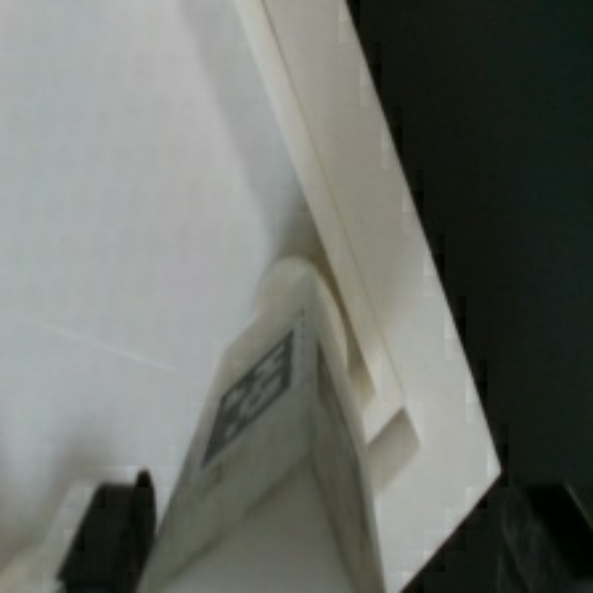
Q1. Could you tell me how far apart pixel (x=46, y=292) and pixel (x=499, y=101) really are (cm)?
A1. 16.8

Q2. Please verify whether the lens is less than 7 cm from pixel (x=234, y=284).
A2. no

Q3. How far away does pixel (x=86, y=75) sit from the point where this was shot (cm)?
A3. 14.4

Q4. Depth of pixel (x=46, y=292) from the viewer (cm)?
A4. 14.9

